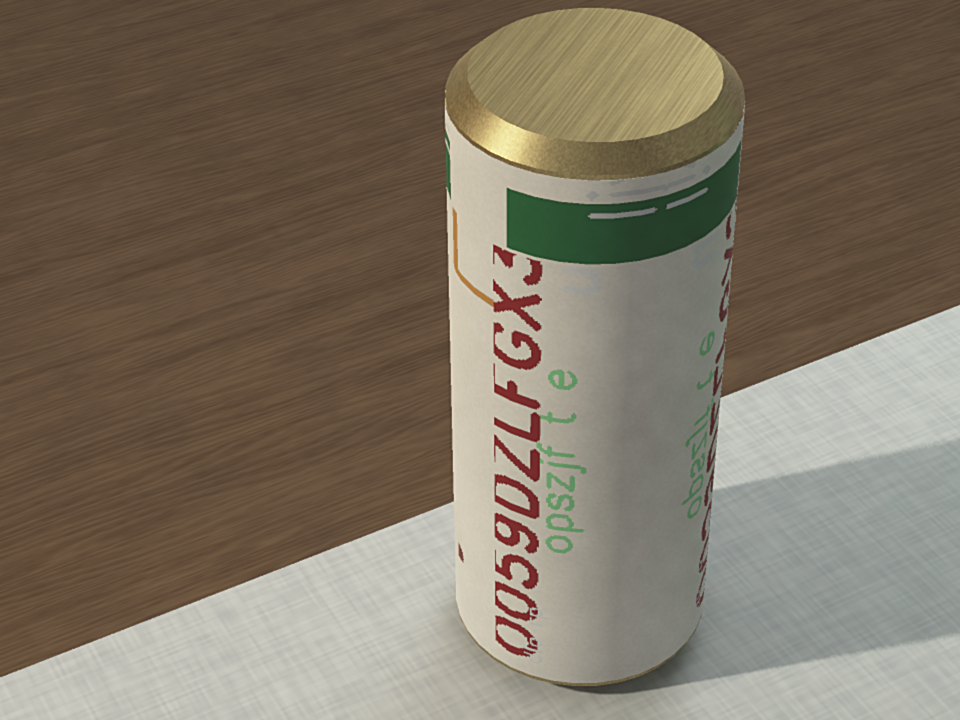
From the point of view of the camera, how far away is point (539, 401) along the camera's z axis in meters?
0.382

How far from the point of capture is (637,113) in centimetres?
35.6

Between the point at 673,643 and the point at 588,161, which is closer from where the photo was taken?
the point at 588,161

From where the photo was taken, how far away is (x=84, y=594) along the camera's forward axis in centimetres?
172.2

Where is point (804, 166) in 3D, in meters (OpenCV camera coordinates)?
(0.342, -0.204, 2.201)

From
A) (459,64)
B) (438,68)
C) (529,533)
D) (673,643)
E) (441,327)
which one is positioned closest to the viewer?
(459,64)

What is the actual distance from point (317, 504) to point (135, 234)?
45.3 cm

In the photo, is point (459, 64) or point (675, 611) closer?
point (459, 64)

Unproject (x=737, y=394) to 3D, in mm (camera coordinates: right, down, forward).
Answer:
(62, 8, 506)

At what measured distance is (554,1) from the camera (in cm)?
247.7

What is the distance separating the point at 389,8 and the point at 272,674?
2.088m

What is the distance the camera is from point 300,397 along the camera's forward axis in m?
1.916

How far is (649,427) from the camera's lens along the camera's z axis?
387 mm

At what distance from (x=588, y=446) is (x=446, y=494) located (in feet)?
4.691

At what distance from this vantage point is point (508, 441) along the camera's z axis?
1.288ft

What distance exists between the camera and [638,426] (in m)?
0.386
